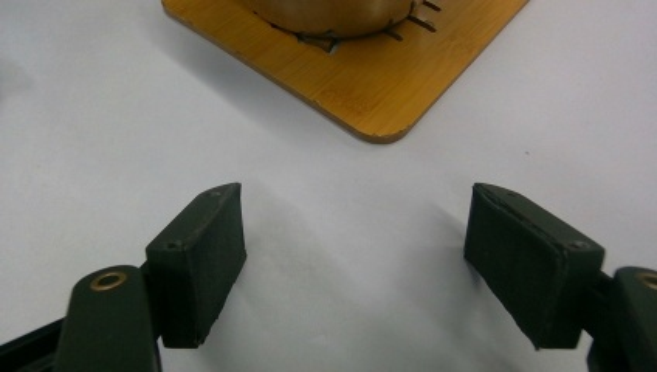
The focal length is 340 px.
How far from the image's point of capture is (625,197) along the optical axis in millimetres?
114

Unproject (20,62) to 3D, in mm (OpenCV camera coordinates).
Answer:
(-134, -54, 146)

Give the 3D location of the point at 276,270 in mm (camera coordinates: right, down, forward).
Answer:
(-15, 25, 101)

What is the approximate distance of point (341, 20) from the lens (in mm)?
137

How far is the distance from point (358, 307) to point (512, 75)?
11.7 centimetres

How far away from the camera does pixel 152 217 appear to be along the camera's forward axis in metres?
0.110

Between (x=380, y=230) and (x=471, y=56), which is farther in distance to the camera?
(x=471, y=56)

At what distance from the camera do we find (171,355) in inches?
3.44

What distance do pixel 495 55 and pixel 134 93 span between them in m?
0.155

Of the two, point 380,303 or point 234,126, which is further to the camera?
point 234,126

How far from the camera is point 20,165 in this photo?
0.120m

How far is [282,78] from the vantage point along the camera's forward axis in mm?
137

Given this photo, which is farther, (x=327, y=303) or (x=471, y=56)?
(x=471, y=56)

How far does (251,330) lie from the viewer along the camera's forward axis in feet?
0.304

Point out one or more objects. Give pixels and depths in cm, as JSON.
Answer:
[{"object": "trivet", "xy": [372, 76], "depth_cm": 13.7}]

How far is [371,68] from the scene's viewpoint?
0.458 feet

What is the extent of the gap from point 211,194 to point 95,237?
0.054 meters

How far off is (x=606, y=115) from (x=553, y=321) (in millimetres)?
111
